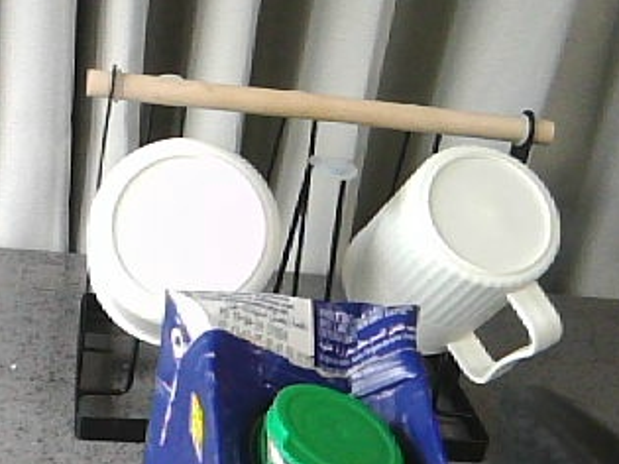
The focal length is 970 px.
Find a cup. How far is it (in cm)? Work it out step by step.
Pixel: (460, 244)
Opposite edges: (393, 199), (560, 324)
Size in pixels = √((560 - 393)² + (324 - 199)²) = 209 px
True size ≈ 9.6 cm
Depth = focal length × true size / size in pixels = 970 × 9.6 / 209 = 44.6 cm
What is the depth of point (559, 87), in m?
0.706
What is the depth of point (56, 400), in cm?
52.7
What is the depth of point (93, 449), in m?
0.494
